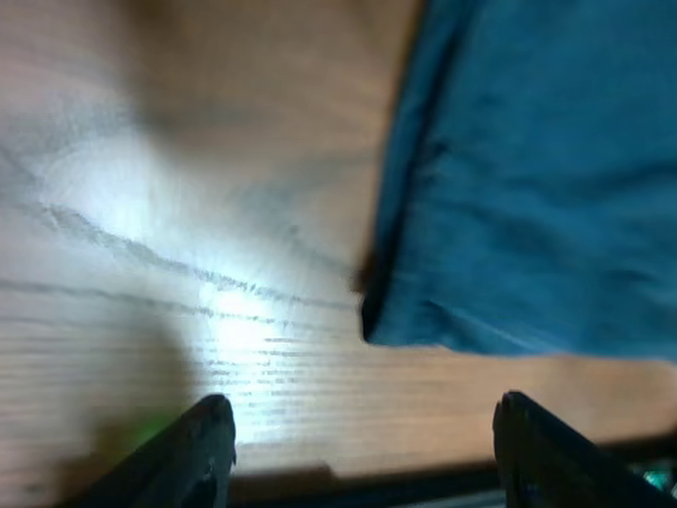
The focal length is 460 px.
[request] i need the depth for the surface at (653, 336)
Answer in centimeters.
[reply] Around 29.1cm.
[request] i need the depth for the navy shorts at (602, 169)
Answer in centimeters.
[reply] Around 22.1cm.
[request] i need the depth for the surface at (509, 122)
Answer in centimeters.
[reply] Around 19.6cm.
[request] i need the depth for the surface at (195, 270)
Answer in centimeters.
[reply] Around 18.9cm.
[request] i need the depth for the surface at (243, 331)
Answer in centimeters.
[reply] Around 20.8cm.
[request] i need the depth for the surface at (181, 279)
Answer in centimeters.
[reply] Around 18.9cm.
